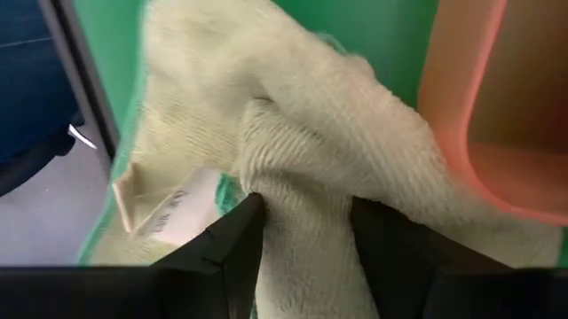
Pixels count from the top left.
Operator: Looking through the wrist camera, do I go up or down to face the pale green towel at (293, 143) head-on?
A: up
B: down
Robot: A
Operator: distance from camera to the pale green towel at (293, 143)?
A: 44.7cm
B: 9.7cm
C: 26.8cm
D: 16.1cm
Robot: B
